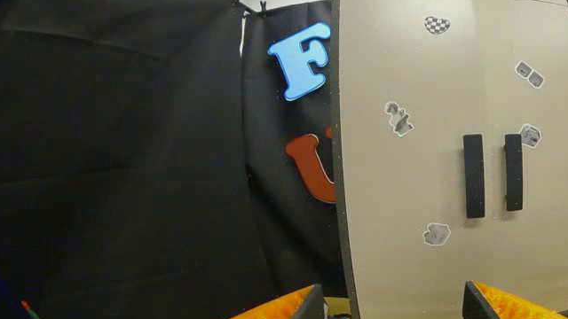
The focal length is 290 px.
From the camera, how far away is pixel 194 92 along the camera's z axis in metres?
0.918

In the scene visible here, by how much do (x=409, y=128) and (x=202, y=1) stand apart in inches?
35.84

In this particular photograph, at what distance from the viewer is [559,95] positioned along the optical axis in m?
0.304

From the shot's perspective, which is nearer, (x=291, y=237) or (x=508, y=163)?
(x=508, y=163)

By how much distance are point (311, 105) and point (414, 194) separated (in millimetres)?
728

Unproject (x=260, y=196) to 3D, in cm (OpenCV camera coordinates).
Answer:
(-10.1, 16.3, 115.7)

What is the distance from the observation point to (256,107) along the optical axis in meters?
1.122

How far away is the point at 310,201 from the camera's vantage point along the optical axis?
110.7 centimetres

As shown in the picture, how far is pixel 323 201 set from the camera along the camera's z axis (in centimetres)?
109.1

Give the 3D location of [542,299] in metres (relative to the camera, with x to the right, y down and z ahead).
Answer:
(0.454, 0.324, 0.317)

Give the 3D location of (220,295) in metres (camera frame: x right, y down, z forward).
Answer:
(-0.278, 0.529, 0.920)

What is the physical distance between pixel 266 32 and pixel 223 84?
333 millimetres

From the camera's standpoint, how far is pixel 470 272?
1.251ft

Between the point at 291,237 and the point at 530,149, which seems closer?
the point at 530,149

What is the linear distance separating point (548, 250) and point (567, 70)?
1.270ft

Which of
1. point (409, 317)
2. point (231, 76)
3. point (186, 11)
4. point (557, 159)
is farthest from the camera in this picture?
point (231, 76)

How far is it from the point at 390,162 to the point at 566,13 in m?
0.500

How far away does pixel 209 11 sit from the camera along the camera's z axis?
90.6 cm

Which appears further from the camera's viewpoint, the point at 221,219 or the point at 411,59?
the point at 221,219

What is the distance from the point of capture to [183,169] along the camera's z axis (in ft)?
2.907

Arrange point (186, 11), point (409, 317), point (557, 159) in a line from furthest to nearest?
point (186, 11) → point (409, 317) → point (557, 159)

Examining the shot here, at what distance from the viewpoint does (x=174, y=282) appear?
2.585ft

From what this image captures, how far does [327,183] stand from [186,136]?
54.8cm
